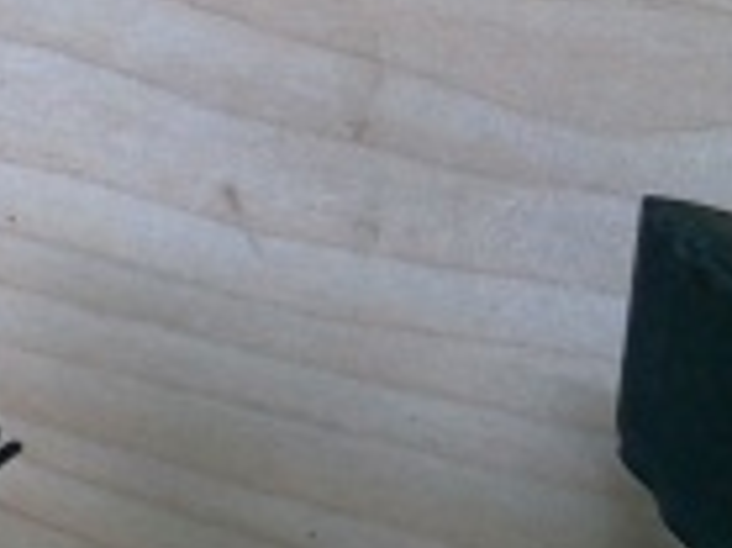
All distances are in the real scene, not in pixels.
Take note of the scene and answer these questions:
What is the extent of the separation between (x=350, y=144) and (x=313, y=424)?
0.109 ft

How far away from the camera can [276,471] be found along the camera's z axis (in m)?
0.12

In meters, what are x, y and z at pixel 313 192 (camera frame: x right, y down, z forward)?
(-0.006, -0.009, 0.132)

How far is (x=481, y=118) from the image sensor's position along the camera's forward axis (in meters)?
0.13

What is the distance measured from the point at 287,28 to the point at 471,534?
0.06m

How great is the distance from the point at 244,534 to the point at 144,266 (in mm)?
33

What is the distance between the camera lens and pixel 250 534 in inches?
4.63

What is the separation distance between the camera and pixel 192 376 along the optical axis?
12.4cm

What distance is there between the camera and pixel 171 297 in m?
0.13

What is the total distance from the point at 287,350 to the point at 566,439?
0.098ft

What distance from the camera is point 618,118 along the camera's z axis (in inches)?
5.23

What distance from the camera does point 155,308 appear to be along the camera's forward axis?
0.13 m

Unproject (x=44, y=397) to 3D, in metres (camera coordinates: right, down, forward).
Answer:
(-0.036, 0.014, 0.124)

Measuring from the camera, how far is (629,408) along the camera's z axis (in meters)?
0.12

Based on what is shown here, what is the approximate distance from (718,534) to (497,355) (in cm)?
3.5

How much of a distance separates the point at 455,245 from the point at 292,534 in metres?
0.04

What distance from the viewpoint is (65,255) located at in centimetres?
13.1

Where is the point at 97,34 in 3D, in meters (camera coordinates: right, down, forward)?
(-0.035, -0.031, 0.143)
